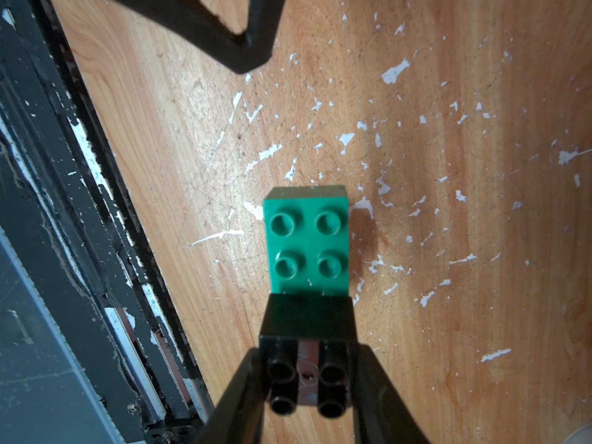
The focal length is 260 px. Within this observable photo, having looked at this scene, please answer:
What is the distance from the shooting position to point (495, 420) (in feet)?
0.872

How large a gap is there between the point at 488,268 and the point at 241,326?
23.0 centimetres

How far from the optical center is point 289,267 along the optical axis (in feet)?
0.321

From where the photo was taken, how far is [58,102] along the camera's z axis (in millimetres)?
216

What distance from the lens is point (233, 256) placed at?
9.39 inches

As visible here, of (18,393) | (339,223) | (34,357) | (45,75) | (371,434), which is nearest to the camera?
(371,434)

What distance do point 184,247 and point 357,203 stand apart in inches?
6.18

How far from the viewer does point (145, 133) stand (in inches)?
8.38

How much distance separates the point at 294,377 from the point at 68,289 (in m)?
0.294

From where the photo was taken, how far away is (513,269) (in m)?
0.213

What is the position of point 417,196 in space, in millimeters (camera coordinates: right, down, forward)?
(98, -19, 203)

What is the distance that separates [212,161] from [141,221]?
8.6 centimetres

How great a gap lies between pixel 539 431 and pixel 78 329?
1.602ft

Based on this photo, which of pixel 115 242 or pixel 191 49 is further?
pixel 115 242

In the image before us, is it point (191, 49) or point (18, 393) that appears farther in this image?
point (18, 393)

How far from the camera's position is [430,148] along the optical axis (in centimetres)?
19.1

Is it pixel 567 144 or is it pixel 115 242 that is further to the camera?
pixel 115 242

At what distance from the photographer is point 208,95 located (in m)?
0.198

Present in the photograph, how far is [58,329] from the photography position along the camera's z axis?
11.44 inches

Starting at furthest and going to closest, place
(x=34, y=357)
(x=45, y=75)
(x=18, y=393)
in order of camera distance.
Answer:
(x=18, y=393), (x=34, y=357), (x=45, y=75)

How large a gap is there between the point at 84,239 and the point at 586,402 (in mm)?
503

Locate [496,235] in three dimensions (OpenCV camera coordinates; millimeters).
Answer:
(165, 10, 206)

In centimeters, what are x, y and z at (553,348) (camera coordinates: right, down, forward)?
(23.9, 10.9, 23.2)
